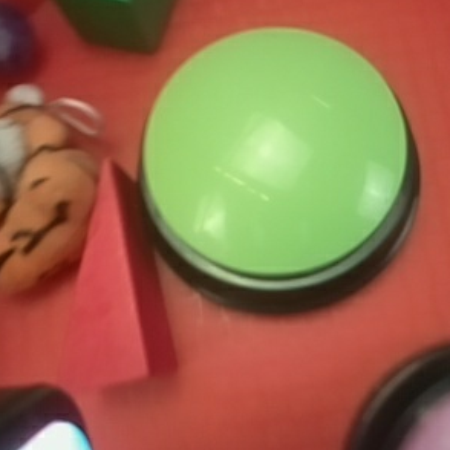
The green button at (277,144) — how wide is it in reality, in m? 0.069
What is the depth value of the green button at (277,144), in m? 0.131
